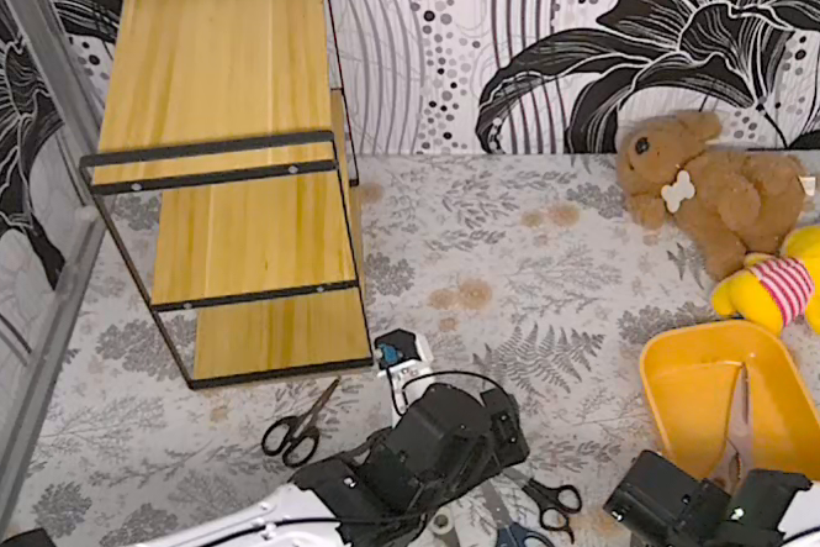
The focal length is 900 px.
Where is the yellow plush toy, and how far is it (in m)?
(814, 273), 1.030 m
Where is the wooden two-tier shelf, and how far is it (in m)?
(233, 203), 0.957 m
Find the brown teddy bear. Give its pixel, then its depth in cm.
(734, 208), 103.4 cm
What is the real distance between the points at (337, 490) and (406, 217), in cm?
57.6
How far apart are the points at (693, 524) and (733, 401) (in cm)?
33.3
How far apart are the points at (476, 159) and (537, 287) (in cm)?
23.6
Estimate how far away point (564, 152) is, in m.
1.26
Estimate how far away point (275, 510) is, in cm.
58.1
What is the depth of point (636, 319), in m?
1.07
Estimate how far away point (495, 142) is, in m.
1.26
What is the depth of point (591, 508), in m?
0.92
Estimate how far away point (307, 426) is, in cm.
98.4
